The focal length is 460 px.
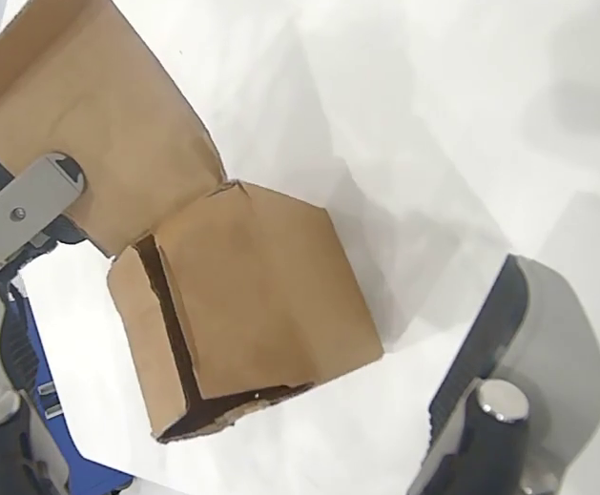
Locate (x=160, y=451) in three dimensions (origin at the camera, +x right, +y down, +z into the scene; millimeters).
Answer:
(-132, 206, 437)

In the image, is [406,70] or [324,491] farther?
[324,491]

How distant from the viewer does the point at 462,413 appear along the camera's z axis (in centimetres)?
7.9

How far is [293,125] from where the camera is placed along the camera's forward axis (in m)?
0.247

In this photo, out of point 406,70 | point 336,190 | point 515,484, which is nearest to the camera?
point 515,484

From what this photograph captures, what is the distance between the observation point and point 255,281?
18.2 cm

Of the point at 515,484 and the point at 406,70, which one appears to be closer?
the point at 515,484

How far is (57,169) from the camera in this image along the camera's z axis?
0.167 m

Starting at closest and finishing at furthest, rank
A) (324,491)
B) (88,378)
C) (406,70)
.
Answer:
(406,70) < (324,491) < (88,378)

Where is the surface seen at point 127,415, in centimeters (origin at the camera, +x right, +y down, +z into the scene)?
(-18.3, 18.7, 48.0)

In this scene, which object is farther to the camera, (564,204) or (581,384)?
(564,204)

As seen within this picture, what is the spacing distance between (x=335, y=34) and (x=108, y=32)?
10.7 centimetres

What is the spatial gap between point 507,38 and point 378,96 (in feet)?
0.176

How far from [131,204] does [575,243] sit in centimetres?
16.2

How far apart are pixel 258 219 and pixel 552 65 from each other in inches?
4.38

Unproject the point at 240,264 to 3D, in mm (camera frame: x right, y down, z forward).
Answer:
(-21, 7, 182)

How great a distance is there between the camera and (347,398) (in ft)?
0.837

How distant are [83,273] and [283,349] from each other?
40.0cm

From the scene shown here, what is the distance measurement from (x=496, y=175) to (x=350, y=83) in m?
0.077

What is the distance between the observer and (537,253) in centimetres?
18.0

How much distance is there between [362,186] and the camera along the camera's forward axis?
0.737 ft

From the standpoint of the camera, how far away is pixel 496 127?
0.594ft

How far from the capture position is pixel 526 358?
84 mm
